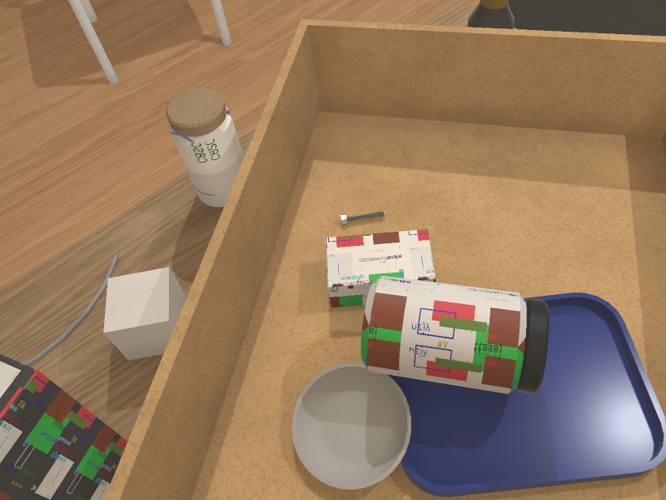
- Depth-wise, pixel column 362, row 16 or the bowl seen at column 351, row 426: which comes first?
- The bowl seen at column 351, row 426
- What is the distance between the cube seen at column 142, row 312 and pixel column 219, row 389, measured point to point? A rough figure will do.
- 4 inches
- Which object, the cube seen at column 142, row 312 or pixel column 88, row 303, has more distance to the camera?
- Pixel column 88, row 303
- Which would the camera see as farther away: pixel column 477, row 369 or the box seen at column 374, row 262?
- The box seen at column 374, row 262
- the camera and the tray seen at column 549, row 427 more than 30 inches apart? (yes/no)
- No
